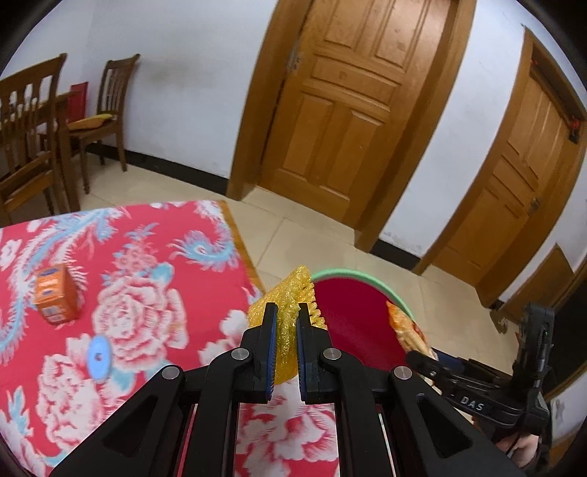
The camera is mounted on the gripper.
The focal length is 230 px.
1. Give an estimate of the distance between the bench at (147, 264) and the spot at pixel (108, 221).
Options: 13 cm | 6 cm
13 cm
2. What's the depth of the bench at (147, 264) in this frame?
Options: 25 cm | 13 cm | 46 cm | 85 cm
25 cm
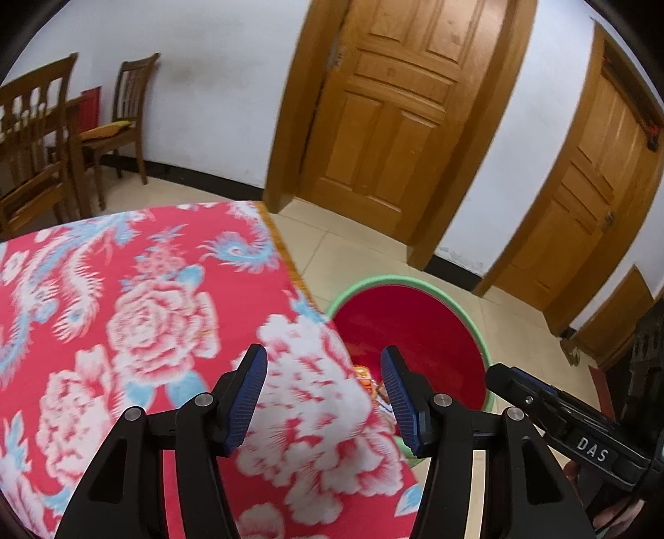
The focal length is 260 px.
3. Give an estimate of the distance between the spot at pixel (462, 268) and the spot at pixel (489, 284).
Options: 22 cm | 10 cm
22 cm
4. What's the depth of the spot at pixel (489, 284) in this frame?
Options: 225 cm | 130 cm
130 cm
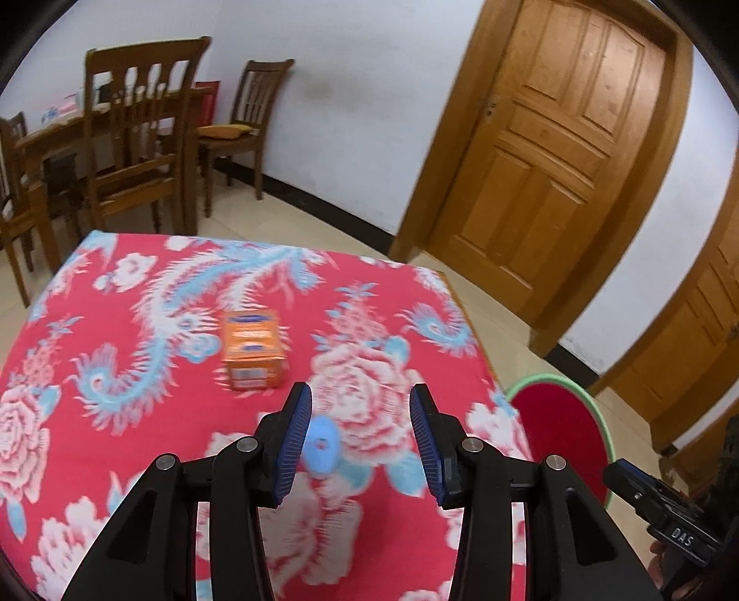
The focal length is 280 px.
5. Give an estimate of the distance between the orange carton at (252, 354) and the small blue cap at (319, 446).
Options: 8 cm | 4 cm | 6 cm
8 cm
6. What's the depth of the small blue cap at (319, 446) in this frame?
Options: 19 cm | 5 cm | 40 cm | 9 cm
19 cm
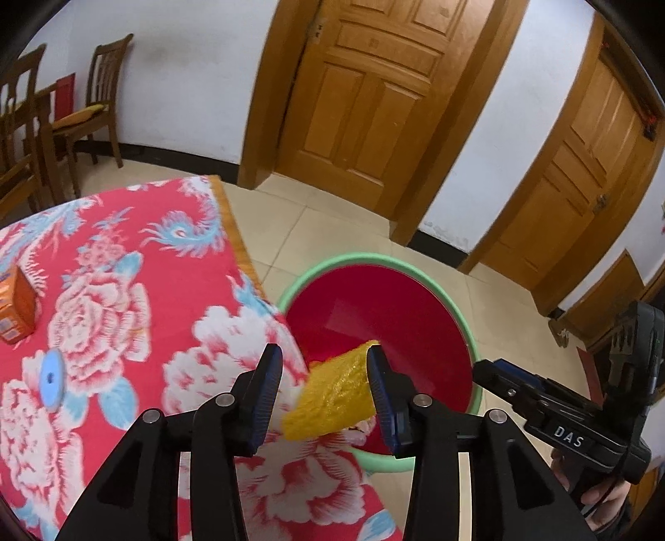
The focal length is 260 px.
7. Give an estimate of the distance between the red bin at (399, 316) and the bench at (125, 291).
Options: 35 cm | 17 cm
35 cm
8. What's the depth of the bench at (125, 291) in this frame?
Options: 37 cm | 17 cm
17 cm
